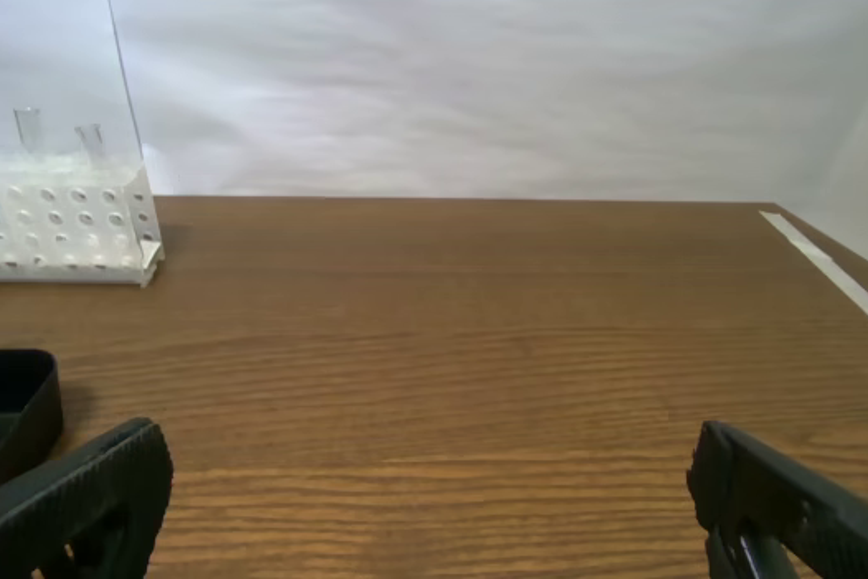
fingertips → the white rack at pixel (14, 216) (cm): 44.2
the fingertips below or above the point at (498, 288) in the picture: below
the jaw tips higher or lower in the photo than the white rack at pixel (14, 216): lower
